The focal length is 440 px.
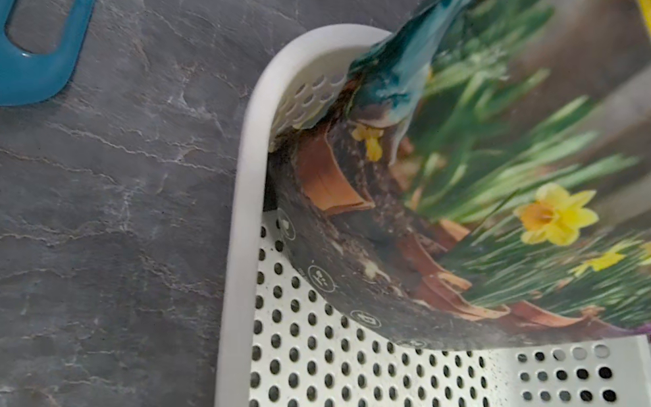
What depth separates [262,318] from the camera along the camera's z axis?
0.750ft

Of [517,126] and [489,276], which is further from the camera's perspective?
[489,276]

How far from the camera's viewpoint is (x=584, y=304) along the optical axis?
15.8 cm

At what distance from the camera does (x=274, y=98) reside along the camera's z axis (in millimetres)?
170

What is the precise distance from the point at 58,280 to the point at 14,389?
0.141 feet

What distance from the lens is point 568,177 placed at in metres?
0.12

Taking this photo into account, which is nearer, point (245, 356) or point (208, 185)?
point (245, 356)

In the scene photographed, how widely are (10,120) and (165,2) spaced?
10.7cm

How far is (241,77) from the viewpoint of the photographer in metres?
0.27

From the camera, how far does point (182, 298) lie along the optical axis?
0.710 feet

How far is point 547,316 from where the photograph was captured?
170 mm

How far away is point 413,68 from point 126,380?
17.1 cm

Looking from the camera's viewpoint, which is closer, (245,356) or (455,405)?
(245,356)

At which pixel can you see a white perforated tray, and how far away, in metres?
[235, 236], 0.147 metres

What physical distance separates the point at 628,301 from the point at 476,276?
48 millimetres

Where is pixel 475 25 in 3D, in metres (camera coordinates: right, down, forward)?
(0.039, -0.043, 0.118)

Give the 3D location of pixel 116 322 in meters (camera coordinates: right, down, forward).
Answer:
(-0.095, 0.051, 0.199)

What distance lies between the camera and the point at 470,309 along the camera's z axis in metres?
0.18
